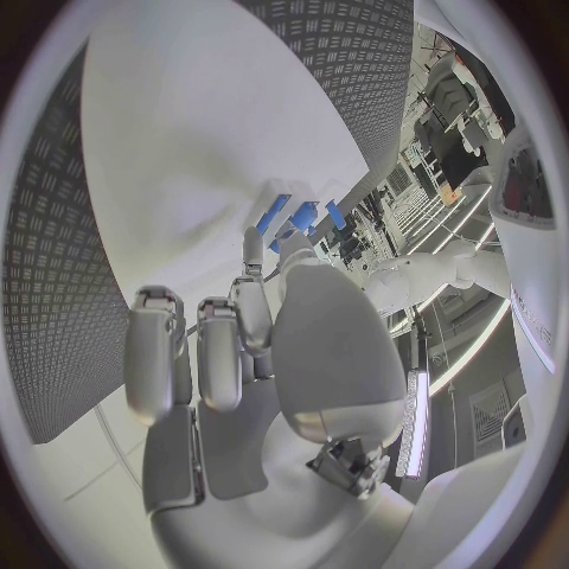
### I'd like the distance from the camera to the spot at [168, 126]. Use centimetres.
4.0 centimetres

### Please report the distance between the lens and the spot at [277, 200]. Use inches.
4.5 inches

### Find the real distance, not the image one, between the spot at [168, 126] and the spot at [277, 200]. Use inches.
3.3 inches

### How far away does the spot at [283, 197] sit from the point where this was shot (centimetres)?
11.5 centimetres

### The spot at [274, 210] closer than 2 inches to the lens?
no

